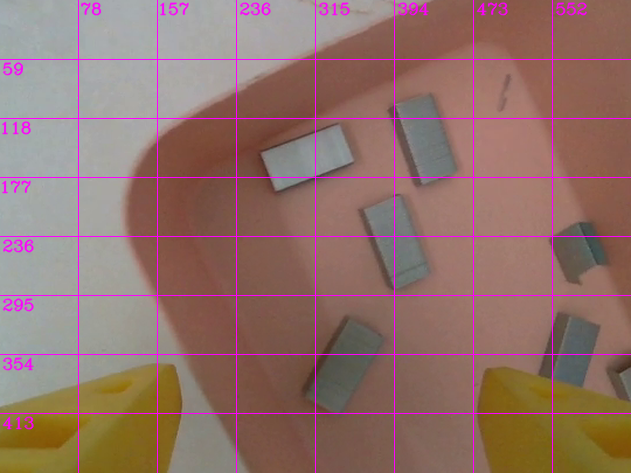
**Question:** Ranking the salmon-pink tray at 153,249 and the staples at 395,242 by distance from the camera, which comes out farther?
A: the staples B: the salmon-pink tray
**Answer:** A

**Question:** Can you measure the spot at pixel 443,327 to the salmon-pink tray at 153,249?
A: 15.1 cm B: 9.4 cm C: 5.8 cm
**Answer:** B

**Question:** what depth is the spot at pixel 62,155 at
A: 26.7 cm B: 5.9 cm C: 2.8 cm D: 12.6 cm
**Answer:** D

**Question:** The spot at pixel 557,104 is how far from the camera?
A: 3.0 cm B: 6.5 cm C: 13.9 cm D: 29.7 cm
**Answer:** C

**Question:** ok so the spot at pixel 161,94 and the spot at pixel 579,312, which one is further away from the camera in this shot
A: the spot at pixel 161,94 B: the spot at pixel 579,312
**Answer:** B

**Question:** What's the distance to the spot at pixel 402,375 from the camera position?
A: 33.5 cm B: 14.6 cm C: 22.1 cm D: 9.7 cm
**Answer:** B

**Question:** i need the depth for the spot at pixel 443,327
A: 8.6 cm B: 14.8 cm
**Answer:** B

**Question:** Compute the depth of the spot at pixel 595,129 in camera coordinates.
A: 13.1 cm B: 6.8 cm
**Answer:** A

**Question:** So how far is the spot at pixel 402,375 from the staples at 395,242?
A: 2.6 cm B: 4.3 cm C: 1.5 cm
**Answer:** B

